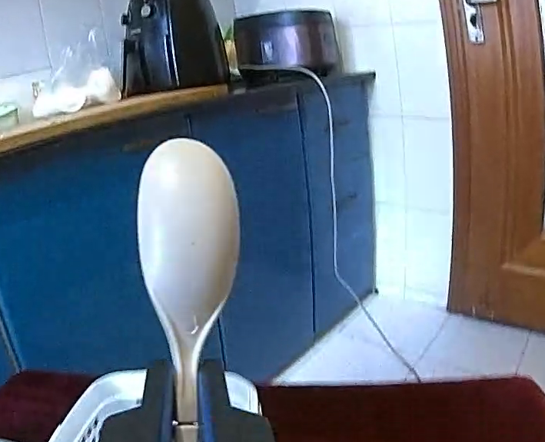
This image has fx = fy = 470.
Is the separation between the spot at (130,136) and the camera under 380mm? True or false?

false

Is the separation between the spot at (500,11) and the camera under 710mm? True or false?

false

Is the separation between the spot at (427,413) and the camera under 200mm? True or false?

false

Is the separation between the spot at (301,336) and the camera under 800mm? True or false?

false

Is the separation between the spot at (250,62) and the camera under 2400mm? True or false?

true

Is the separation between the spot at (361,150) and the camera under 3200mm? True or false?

true

